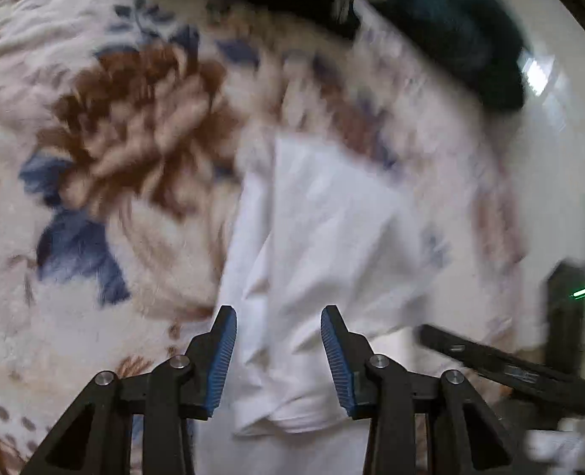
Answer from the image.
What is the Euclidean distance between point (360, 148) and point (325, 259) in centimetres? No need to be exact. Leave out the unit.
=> 15
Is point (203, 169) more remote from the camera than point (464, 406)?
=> Yes
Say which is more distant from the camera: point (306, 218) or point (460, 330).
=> point (460, 330)
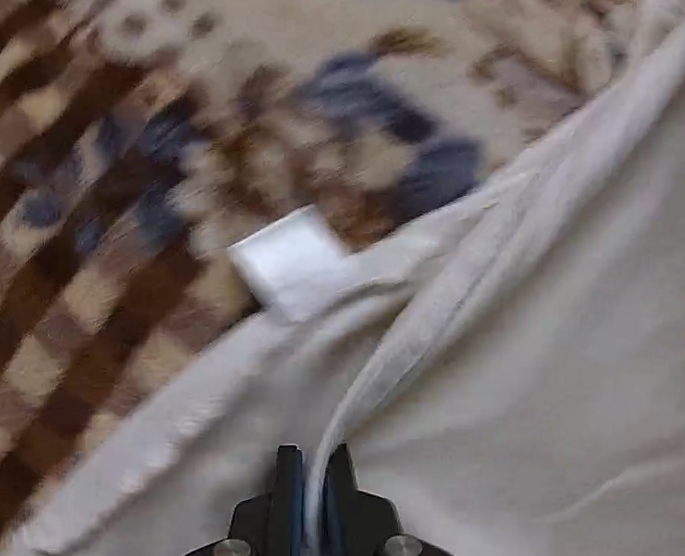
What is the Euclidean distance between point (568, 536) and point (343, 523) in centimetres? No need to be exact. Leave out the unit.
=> 10
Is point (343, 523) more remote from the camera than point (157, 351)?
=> No
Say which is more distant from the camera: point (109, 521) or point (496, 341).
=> point (496, 341)
